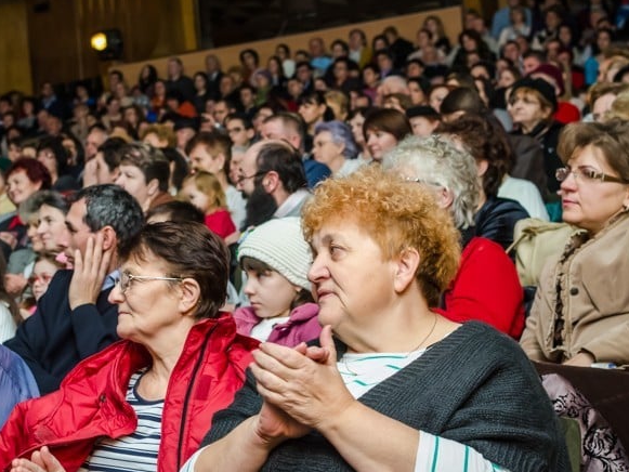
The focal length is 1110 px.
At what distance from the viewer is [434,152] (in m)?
3.06

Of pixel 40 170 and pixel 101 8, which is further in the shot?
pixel 101 8

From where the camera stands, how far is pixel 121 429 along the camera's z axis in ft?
7.50

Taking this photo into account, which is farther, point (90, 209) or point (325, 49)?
point (325, 49)

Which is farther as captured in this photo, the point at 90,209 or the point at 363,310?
the point at 90,209

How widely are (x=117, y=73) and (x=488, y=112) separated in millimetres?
7736

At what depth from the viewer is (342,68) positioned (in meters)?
9.45

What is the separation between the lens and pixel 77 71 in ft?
47.1

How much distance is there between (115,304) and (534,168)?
221 centimetres

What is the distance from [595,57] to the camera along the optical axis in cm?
912

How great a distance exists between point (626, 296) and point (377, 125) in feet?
6.24

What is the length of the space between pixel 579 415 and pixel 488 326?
56 cm

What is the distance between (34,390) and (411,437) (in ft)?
4.04

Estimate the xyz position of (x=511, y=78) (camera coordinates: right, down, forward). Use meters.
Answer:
(1.25, -1.00, 7.17)

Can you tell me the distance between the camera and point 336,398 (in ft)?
5.50

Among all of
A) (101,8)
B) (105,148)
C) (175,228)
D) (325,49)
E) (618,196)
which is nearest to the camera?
(175,228)

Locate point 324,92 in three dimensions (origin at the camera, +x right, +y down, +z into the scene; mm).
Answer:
(66, -992, 7712)

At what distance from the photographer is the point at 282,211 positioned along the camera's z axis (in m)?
4.04

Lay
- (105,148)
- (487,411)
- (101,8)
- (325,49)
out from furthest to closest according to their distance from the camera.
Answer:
(101,8), (325,49), (105,148), (487,411)

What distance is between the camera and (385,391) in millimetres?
1783

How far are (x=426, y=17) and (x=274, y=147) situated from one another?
7.56 meters

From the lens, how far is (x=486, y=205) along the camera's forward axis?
344 cm

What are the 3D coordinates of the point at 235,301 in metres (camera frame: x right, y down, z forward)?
(-0.28, 0.23, 3.92)
